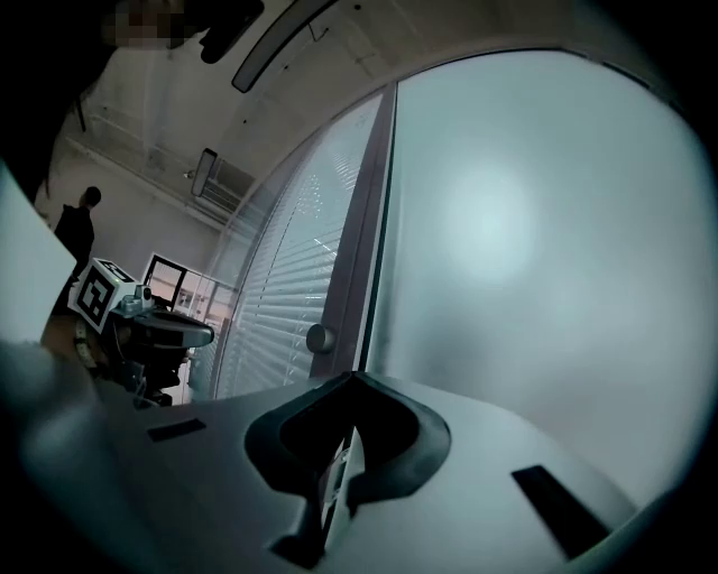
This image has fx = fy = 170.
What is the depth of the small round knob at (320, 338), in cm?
18.7
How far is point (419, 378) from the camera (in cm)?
14.5
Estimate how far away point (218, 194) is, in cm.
252.4
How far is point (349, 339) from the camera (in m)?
0.169
